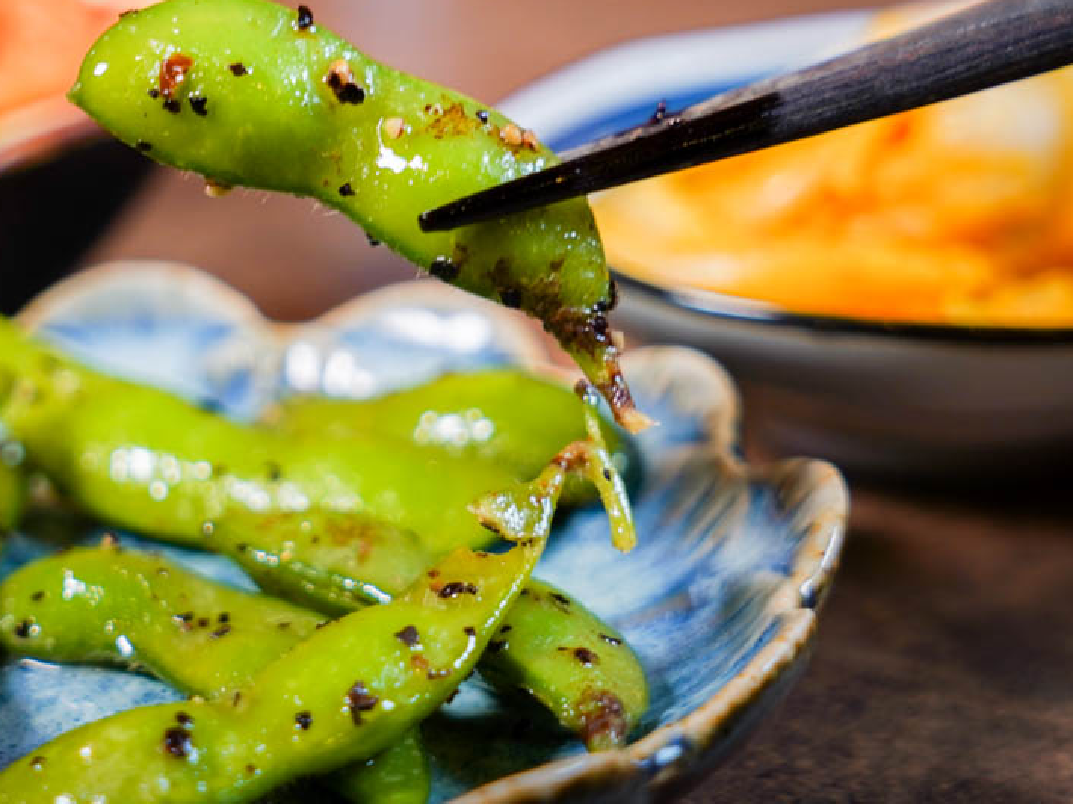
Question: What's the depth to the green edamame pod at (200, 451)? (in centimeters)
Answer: 25.2

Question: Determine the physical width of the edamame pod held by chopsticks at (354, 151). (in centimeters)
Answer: 1.2

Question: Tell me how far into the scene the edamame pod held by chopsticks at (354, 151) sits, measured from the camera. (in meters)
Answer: 0.222

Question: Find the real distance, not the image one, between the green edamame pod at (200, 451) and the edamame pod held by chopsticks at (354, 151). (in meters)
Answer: 0.043

